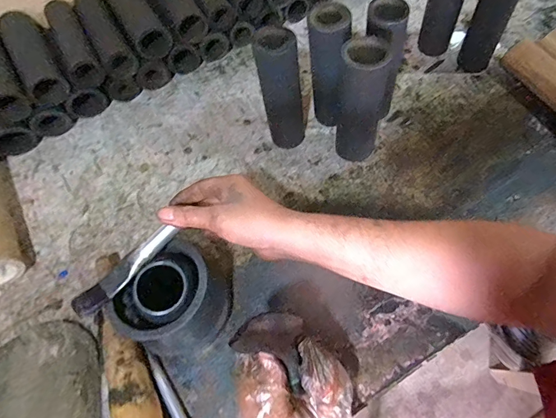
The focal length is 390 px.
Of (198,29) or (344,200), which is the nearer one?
(344,200)

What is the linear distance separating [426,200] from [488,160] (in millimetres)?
114

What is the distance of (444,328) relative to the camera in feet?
1.46

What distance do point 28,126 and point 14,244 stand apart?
0.20 metres

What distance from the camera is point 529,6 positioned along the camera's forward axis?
64.6 centimetres

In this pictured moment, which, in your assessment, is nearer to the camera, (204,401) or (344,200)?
(204,401)

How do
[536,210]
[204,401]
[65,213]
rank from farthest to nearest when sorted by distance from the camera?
[65,213], [536,210], [204,401]

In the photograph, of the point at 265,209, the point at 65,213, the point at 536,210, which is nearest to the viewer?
the point at 265,209

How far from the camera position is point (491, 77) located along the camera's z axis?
1.959ft

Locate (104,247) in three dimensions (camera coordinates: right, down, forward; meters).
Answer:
(-0.237, 0.051, 0.552)

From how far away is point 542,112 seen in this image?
55.2 cm

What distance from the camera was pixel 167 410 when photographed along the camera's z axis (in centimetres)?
43.8

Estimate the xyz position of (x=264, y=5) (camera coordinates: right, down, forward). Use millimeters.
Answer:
(-22, -343, 638)

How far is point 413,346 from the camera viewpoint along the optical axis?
443mm

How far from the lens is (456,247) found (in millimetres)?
327

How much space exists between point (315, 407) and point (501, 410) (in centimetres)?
72.6

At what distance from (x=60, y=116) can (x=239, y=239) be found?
1.428 feet

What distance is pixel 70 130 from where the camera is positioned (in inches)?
25.81

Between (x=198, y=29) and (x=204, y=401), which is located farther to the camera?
(x=198, y=29)

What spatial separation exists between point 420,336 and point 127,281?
32.6 cm

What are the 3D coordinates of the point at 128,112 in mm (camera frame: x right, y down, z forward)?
(-248, -163, 657)

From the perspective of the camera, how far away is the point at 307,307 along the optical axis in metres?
0.48

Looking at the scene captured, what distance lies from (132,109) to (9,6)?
0.804ft
